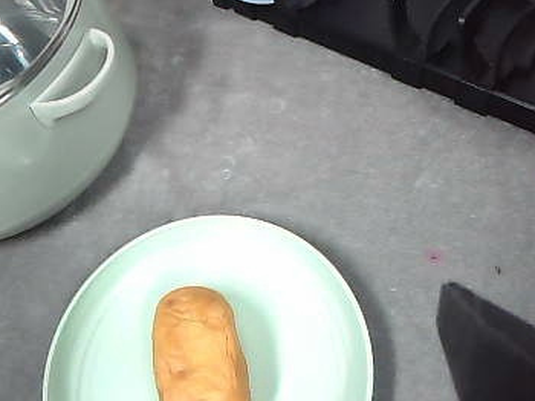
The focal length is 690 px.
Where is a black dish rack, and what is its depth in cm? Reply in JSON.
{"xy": [474, 35], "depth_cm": 47.3}
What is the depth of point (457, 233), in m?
0.45
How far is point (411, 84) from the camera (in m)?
0.52
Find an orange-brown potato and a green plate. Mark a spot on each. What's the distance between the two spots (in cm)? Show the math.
Orange-brown potato: pixel (199, 361), depth ≈ 38.3 cm
Green plate: pixel (304, 342), depth ≈ 42.2 cm
Offset in the image plane ≈ 6.5 cm
Depth offset = 42.2 - 38.3 = 3.9 cm
Total distance = √(offset in the image plane² + depth offset²) = √(6.5² + 3.9²) = 7.6 cm
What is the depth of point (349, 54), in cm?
55.5
